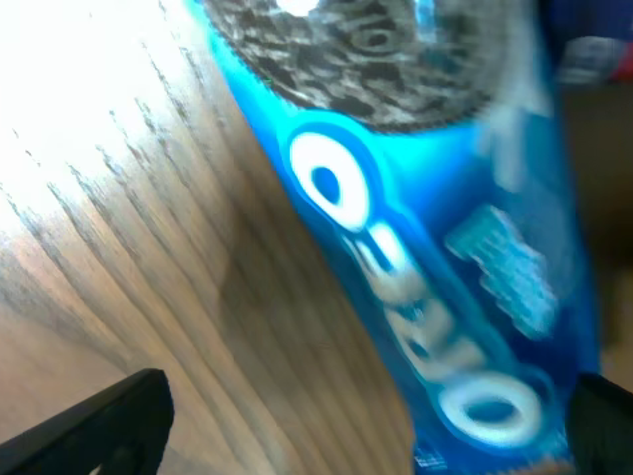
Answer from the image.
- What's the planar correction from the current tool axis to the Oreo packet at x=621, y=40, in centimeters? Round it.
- 4 centimetres to the right, 7 centimetres up
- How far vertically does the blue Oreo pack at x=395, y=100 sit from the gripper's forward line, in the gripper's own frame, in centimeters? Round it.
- 6 centimetres up
